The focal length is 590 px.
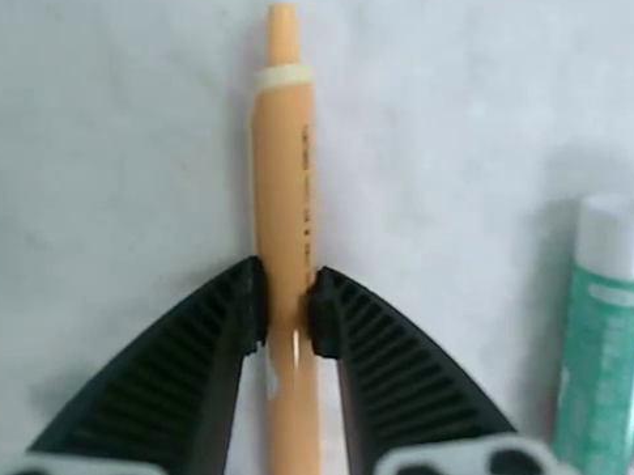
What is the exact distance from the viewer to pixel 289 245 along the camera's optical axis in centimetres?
12.3

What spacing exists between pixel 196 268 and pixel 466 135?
2.47 inches

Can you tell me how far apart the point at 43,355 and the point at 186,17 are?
79 millimetres

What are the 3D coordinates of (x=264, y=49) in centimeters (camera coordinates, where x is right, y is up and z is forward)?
(-1.0, 3.8, 11.7)

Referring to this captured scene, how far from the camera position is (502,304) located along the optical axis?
0.128m

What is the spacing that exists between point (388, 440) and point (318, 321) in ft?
0.115

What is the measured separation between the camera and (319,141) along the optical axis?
12.0 cm

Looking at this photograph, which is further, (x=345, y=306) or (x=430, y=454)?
(x=345, y=306)

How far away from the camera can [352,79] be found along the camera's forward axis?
0.378 feet

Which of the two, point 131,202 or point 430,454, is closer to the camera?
point 430,454

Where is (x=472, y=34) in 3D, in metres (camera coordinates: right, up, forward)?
(0.030, 0.039, 0.112)

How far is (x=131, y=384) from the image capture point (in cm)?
9.6

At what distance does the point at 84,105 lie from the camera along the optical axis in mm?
117

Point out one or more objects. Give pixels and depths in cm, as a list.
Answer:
- pen [284,134]: 11.6 cm

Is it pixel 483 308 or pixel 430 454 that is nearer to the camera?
pixel 430 454

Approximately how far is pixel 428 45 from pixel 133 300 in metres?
0.081

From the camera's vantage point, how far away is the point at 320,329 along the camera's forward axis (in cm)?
11.8

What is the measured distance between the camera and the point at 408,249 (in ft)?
0.409
